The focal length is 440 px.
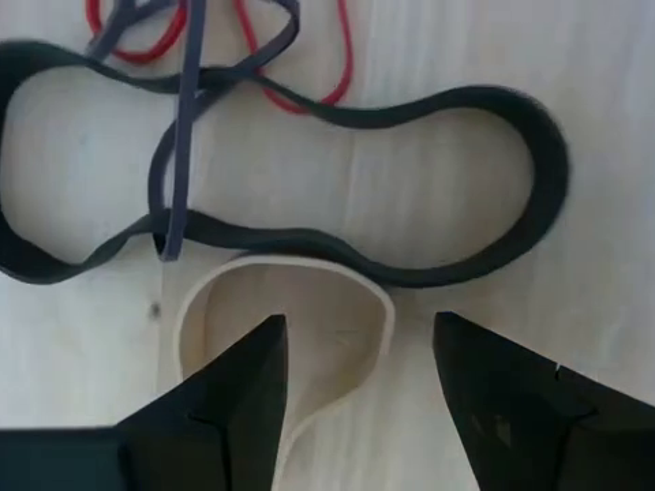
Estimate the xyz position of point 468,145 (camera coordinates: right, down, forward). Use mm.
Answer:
(34, -24, 109)

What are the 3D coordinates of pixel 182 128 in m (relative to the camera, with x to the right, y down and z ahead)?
(-0.036, -0.029, 0.108)

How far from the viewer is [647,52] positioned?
0.333 ft

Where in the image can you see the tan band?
(294,321)

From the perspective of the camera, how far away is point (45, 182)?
0.403ft

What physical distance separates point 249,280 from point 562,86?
9.0cm

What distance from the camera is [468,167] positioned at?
10.9 cm

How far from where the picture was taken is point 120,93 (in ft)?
0.385

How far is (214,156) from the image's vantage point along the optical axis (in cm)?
11.7

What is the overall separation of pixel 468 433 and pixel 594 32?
9.4 centimetres

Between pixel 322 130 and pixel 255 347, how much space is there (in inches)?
2.27

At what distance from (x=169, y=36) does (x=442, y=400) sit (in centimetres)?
11.9

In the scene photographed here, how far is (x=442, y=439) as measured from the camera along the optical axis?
0.119 m

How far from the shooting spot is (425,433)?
0.392ft

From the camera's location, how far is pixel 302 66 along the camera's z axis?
0.364 ft
